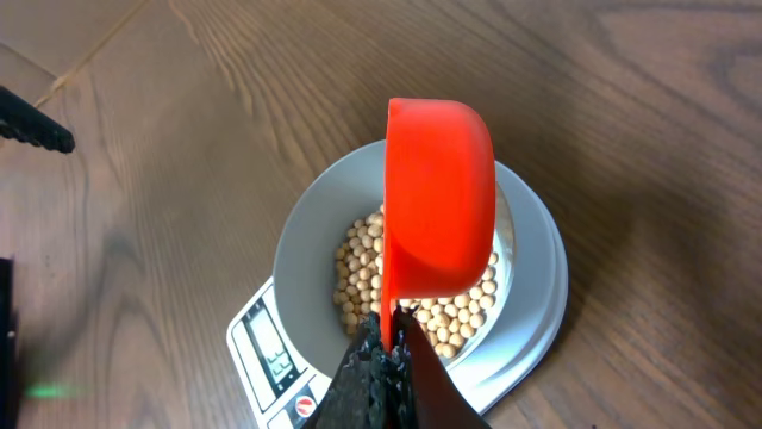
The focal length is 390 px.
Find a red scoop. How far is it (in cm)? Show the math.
Location: (441, 159)
Edge pixels: (384, 223), (492, 227)
Apparent size = sqrt((492 - 384)**2 + (227 - 223)**2) = 108 px
Physical size ~ 2.6 cm
Depth = focal length * physical size / apparent size = 390 * 2.6 / 108 = 9.4 cm
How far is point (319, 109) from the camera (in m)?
0.366
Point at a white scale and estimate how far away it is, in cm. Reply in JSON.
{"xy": [283, 385], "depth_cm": 24.4}
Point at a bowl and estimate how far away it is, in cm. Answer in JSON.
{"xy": [342, 197], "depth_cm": 22.2}
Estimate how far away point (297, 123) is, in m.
0.372
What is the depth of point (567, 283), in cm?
20.2
